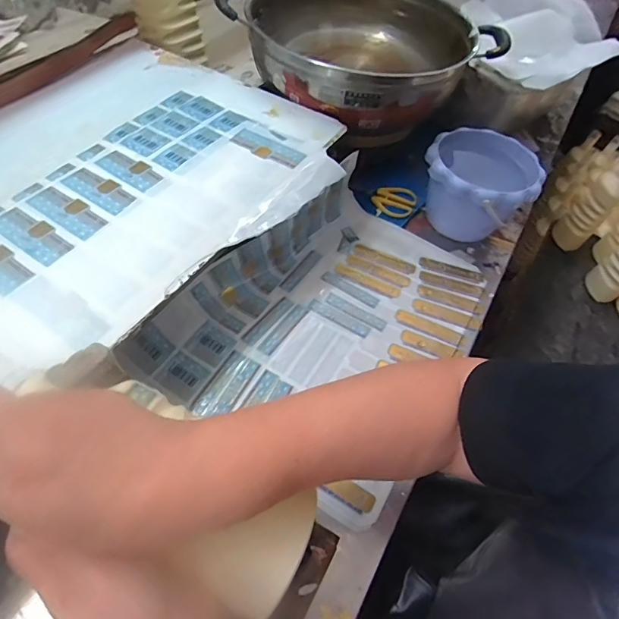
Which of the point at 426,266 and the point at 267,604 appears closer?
the point at 267,604

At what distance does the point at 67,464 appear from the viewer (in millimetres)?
212

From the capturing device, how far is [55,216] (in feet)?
1.449

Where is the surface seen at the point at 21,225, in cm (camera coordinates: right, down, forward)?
(-28.8, -8.4, 43.1)

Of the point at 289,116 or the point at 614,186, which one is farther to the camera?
the point at 614,186

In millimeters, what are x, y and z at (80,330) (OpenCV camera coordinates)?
(-193, 18, 363)

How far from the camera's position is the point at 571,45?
80.6cm

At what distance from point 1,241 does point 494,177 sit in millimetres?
654

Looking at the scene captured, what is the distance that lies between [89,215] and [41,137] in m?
0.160

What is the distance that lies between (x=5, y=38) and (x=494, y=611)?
0.844 metres

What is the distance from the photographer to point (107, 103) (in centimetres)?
56.7

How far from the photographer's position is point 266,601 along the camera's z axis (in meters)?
0.275

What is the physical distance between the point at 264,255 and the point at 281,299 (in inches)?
2.36

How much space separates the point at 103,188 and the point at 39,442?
339 mm

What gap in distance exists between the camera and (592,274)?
0.971 metres

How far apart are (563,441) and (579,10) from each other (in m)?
0.871

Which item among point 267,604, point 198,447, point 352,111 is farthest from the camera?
point 352,111

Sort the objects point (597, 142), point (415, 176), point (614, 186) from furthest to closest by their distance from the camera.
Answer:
point (597, 142) > point (614, 186) > point (415, 176)

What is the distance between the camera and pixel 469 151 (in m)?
0.675

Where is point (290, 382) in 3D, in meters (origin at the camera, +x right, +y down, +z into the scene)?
(-0.022, 0.084, 0.492)

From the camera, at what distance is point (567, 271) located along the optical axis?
0.995 m

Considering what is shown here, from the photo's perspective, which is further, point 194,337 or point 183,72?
point 183,72

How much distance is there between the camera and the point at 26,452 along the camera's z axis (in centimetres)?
20.7
